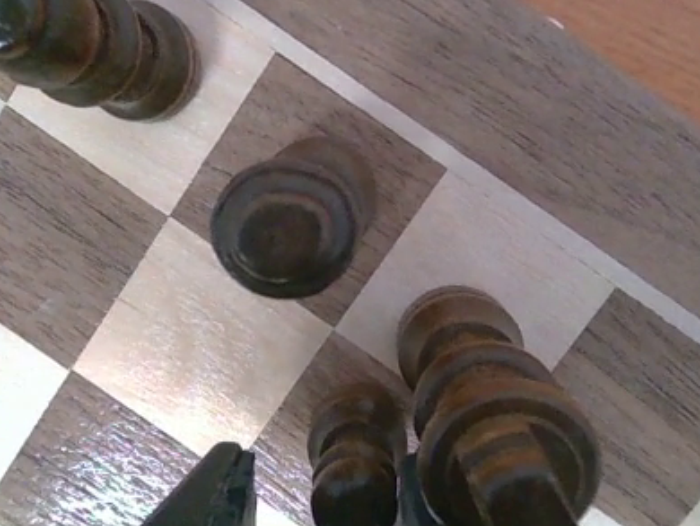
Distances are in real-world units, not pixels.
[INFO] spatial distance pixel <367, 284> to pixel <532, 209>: 2.7 cm
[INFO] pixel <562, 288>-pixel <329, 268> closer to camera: pixel <329, 268>
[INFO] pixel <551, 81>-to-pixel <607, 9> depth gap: 2.1 cm
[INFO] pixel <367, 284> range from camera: 10.7 cm
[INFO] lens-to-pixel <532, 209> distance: 10.5 cm
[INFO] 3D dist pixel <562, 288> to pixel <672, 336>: 1.8 cm
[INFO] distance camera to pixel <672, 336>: 10.7 cm
